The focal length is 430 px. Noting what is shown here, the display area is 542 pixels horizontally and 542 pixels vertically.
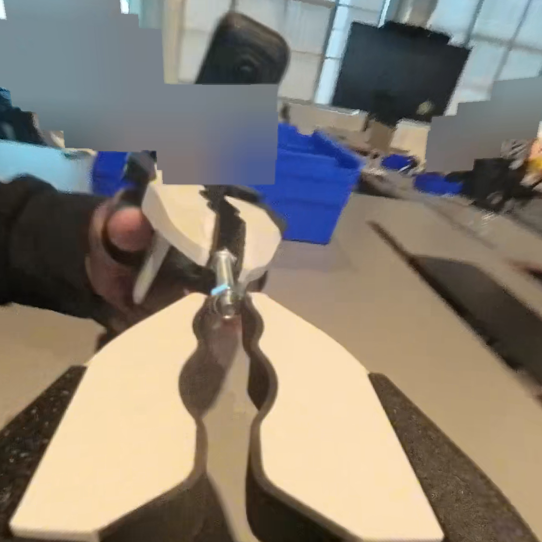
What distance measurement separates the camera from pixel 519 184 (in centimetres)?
498.0

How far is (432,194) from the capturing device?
139.83 inches

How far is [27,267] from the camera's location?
29.0 centimetres

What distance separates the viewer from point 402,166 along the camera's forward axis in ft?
13.006

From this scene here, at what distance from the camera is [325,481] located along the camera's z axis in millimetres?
67

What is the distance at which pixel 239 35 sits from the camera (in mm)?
248

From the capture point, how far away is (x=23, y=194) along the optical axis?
305 mm

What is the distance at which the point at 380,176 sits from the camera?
12.277 feet

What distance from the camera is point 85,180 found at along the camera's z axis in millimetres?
586
